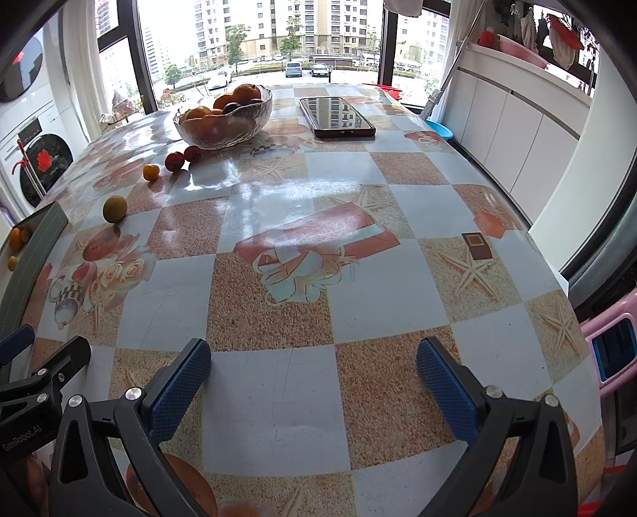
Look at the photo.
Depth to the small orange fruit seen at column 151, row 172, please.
205 mm
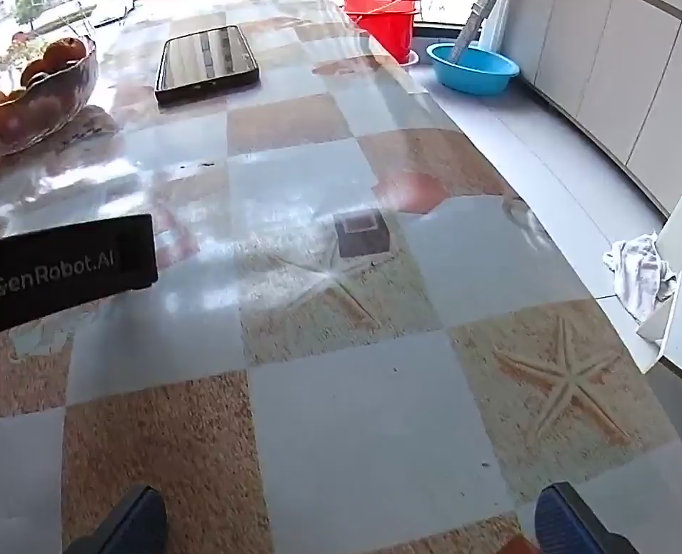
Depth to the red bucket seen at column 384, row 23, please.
1402 mm
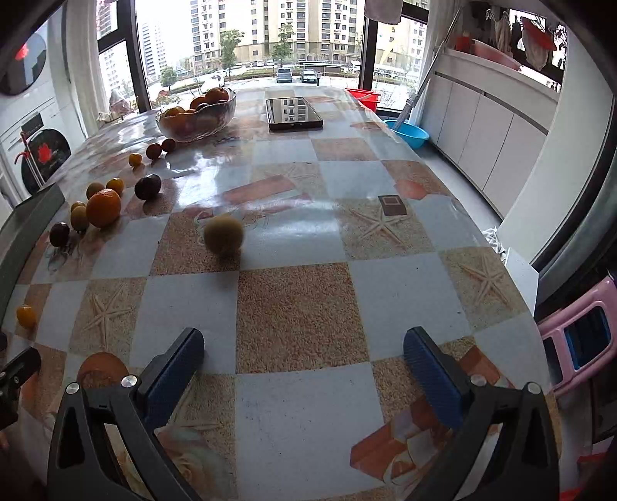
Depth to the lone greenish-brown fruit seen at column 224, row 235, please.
132 mm
